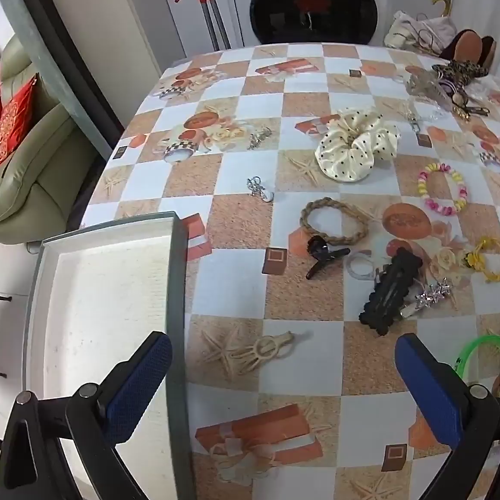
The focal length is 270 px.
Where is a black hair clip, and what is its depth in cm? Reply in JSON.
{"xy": [318, 249], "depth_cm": 22.3}
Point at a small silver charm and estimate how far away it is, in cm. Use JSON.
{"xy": [256, 189], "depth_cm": 27.1}
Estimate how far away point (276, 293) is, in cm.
22.9
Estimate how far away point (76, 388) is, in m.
0.194
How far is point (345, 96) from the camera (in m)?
0.331
